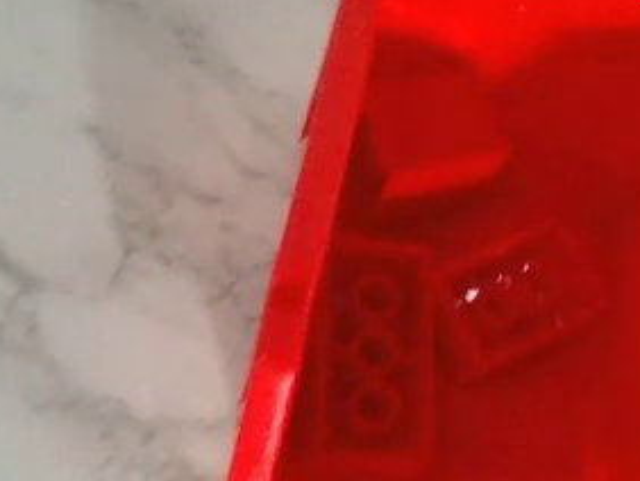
- What's the z-distance of the point at (543, 155) from the camera in inches? Number only.
= 11.4
- The point at (543, 155) is how far from the bricks near (373, 343) in inches? Number only.
= 3.6
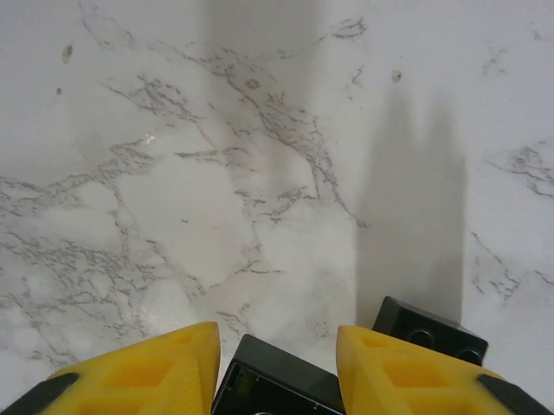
- What's the z-distance of the black lego near (277, 384) from the camera in inches? Number only.
= 3.4
- The black lego near (277, 384) is how far from the point at (337, 182) in inches? Number only.
= 3.0
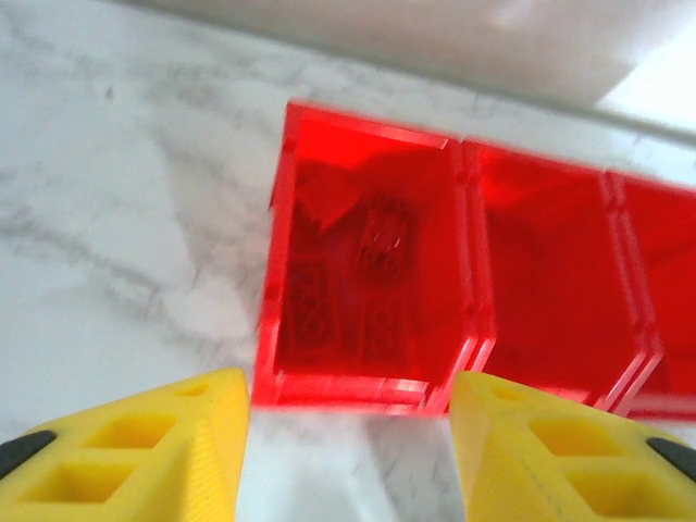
- What's the z-distance of the point at (117, 309) from the camera in inches? Number only.
= 10.6
- The point at (658, 322) is how far from the containers near (358, 392) in inches? Number only.
= 11.7
